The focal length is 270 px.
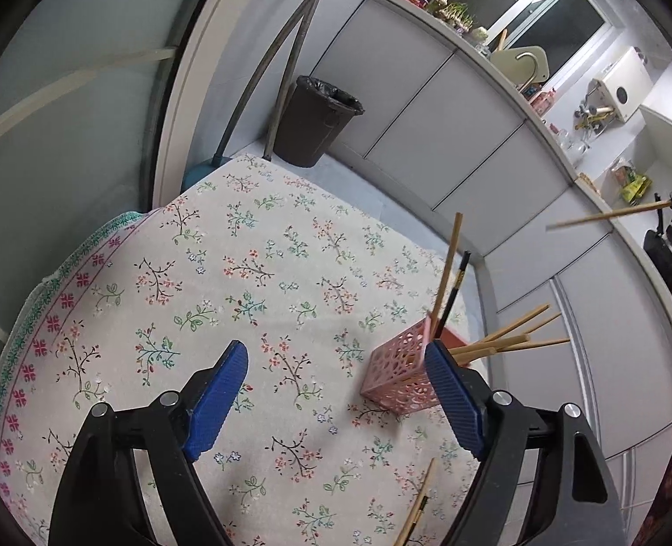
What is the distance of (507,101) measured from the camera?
75.2 centimetres

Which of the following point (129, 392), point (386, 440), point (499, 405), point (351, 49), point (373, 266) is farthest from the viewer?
point (351, 49)

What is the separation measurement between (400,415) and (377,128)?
105.7cm

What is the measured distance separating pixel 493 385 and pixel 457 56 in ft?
4.156

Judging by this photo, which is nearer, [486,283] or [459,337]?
[459,337]

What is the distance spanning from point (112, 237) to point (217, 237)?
13.1cm

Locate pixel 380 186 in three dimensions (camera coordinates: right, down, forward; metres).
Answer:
(0.204, -0.400, 1.198)

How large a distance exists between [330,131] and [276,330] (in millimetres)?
805

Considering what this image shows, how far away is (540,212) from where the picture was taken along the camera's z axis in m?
1.019

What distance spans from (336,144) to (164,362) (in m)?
1.124

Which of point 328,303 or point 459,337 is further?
point 328,303

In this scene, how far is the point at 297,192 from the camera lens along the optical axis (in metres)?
0.414

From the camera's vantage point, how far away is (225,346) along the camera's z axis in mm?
238

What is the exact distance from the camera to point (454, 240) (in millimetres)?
247

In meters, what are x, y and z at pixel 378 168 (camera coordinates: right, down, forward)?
(0.189, -0.466, 1.137)

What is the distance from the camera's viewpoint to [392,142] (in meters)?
1.033

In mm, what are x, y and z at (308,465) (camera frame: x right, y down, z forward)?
(-27, 185, 211)

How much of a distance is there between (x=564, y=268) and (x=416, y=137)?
0.809 metres

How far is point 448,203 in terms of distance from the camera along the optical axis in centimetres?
116.2

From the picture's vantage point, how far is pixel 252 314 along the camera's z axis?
0.888 feet

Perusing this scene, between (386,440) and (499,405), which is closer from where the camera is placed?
(499,405)

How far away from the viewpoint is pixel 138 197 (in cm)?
28.9

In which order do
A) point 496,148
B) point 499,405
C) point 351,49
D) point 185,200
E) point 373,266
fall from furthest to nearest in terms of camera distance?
point 496,148 > point 351,49 > point 373,266 > point 185,200 > point 499,405
